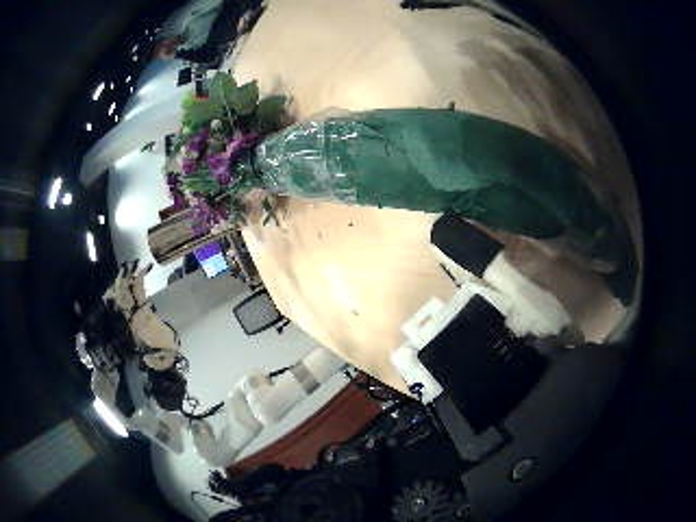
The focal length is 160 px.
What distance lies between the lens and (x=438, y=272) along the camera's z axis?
0.113 metres

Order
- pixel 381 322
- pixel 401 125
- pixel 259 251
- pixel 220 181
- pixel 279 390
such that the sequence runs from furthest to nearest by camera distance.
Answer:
pixel 259 251, pixel 279 390, pixel 381 322, pixel 220 181, pixel 401 125

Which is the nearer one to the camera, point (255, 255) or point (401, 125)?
point (401, 125)

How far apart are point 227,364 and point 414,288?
240.6 centimetres

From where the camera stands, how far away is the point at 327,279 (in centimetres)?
24.2

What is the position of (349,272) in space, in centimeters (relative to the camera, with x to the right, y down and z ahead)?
(0.7, 1.9, 19.5)

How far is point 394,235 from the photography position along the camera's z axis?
0.129m

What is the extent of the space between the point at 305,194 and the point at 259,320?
209.5cm

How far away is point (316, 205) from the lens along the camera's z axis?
0.187 m

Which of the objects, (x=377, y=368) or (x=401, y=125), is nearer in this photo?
(x=401, y=125)

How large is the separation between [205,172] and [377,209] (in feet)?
0.477

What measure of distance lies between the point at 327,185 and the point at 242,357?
2390 mm

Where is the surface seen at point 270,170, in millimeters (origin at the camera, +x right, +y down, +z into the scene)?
(-39, -47, 80)

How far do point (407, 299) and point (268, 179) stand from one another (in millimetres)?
147

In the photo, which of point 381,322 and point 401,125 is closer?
point 401,125

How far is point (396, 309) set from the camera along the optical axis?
16.1 centimetres

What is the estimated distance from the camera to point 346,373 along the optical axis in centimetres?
45.4

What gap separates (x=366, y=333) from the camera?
0.744 feet

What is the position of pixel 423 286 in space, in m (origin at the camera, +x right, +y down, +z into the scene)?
(0.067, 0.024, 0.128)

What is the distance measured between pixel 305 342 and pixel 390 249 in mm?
2277

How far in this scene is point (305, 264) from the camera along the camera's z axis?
0.901 feet

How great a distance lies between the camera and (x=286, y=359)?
1.801 m

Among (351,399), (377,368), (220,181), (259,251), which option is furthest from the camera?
(351,399)
